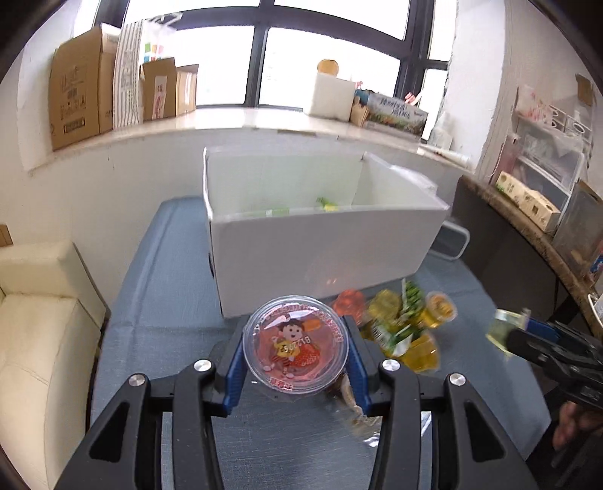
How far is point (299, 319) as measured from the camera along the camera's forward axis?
0.10m

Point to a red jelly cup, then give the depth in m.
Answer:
(295, 345), 0.096 m

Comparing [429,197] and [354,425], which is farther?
[429,197]

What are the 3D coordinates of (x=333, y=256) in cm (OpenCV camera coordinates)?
(3.5, -0.4, 22.3)

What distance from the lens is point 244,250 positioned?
0.18 meters

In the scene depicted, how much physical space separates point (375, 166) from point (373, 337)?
30.2 cm

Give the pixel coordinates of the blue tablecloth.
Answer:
[158,301]

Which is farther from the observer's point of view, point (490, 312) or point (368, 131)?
point (368, 131)

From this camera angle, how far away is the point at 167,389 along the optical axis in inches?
2.52

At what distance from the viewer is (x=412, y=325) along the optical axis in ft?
0.69

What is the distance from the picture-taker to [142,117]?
51.2cm

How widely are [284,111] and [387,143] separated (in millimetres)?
501

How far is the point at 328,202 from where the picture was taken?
0.43 m

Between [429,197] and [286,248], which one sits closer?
[286,248]

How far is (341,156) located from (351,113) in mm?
538

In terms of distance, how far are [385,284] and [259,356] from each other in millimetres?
252

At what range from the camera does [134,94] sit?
1.440ft

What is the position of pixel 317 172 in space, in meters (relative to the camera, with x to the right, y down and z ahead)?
(0.035, -0.153, 0.376)

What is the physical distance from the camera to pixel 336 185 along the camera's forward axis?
40.8cm
